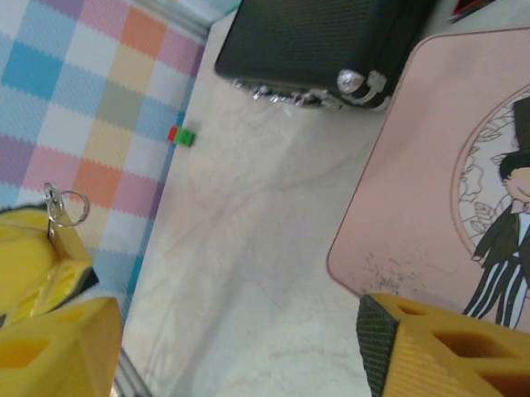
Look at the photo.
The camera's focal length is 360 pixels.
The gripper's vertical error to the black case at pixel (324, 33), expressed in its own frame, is 1.8 inches up.
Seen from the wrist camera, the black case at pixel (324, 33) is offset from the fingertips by 3.4 inches to the right.
